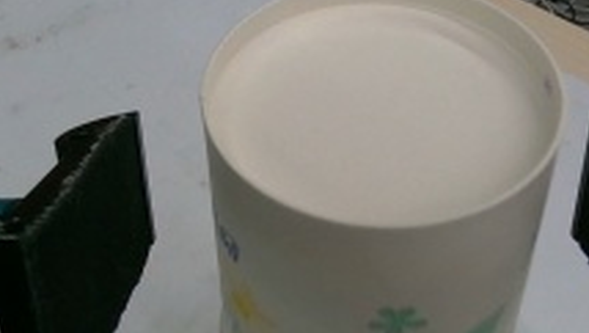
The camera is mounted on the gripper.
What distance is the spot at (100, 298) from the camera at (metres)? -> 0.093 metres
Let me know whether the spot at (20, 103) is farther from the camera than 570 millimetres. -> no
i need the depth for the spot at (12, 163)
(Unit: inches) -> 13.1 inches
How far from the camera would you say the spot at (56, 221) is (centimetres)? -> 8.1 centimetres
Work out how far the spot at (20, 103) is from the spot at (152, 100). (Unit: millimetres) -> 80 millimetres
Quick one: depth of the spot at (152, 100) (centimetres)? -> 36.1 centimetres
